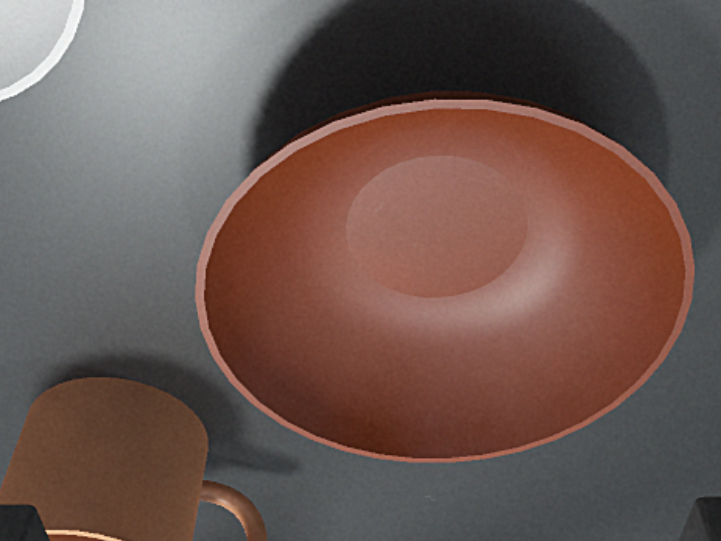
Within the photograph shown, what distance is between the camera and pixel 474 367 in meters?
0.379

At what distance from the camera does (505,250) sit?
356 millimetres

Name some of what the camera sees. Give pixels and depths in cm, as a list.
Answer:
- mug (125, 495): 37.4 cm
- bowl (444, 278): 36.6 cm

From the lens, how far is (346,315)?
0.372 m

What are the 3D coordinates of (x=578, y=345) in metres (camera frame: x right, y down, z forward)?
(0.088, 0.030, 0.359)

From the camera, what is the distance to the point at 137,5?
295 mm

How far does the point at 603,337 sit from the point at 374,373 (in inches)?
3.76

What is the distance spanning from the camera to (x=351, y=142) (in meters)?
0.315

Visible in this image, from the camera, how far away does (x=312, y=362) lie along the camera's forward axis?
368mm

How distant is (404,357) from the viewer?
1.250 ft

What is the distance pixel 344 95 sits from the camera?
0.316m

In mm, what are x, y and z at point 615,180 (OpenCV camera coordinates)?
(87, -31, 305)
